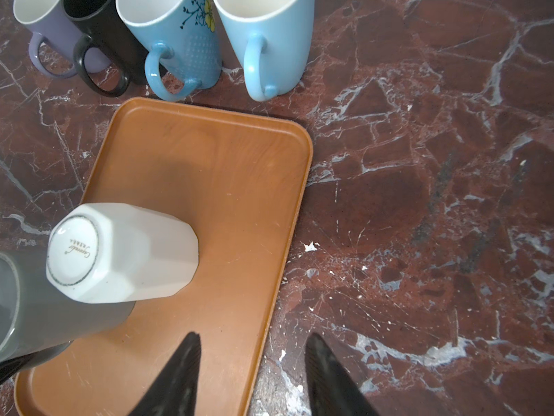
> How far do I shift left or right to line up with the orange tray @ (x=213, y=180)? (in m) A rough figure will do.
The side offset from the fingertips to the orange tray @ (x=213, y=180) works out to 0.04 m left.
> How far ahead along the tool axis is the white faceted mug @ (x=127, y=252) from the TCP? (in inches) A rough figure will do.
The fingertips would draw level with the white faceted mug @ (x=127, y=252) after a forward move of 3 in.
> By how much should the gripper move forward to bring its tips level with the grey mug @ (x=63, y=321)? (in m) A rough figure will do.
In the pointing direction, the distance still to close between the jaws and the grey mug @ (x=63, y=321) is 0.08 m.
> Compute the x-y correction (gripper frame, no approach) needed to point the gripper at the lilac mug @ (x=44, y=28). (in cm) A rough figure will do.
To center the lilac mug @ (x=44, y=28) on the tool axis, the gripper moves 24 cm left and 14 cm up.
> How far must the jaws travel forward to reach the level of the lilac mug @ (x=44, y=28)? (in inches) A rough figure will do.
The forward distance from the fingertips along the gripper's pointing direction to the lilac mug @ (x=44, y=28) is 11 in.
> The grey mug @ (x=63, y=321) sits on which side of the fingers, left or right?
With the gripper as reference, the grey mug @ (x=63, y=321) sits to the left.
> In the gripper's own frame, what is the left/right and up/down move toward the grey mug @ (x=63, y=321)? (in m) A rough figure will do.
Aligning the claw with the grey mug @ (x=63, y=321) in the gripper's frame takes 0.15 m left and 0.08 m down.
